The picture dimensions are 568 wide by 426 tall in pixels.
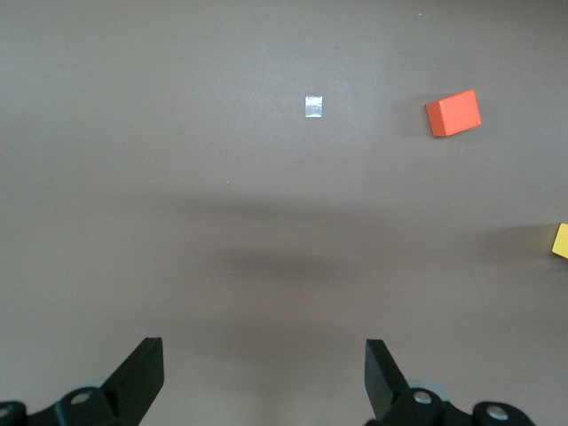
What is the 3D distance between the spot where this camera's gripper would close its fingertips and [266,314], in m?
0.435

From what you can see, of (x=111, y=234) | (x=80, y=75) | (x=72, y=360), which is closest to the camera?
(x=80, y=75)

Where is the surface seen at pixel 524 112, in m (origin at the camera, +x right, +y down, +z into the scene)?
(0.348, -0.154, 0.500)

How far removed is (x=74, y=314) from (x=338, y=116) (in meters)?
0.556

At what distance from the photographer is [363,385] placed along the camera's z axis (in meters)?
0.612

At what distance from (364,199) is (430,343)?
0.936ft

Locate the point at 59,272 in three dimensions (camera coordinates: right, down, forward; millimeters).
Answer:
(-385, 95, 576)

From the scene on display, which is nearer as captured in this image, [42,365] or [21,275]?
[21,275]

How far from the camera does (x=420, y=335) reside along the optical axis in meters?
0.590

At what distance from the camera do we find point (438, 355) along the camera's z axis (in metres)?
0.598

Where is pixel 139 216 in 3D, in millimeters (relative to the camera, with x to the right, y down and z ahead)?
(-236, -1, 550)

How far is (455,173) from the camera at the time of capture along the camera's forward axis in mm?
524

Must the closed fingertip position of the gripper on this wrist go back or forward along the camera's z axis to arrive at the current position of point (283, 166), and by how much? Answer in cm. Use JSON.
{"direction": "forward", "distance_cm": 36.2}

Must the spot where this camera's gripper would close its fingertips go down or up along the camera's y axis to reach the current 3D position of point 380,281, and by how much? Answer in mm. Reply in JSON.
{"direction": "down", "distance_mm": 45}

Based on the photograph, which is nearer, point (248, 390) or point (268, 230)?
point (268, 230)

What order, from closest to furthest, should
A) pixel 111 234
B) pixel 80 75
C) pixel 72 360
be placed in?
1. pixel 80 75
2. pixel 111 234
3. pixel 72 360

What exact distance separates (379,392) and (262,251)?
439 mm

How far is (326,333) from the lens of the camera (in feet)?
1.944

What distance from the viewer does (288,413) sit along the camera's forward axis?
634mm

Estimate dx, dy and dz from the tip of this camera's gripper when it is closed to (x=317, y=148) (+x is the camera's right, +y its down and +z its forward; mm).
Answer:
(56, -165, 355)

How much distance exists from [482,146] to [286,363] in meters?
0.479

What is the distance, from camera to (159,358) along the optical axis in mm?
149

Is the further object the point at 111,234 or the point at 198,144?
the point at 111,234

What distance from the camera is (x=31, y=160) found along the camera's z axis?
532 mm

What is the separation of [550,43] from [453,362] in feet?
1.706

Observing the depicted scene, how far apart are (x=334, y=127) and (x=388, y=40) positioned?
5.51 inches

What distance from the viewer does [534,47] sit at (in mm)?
480
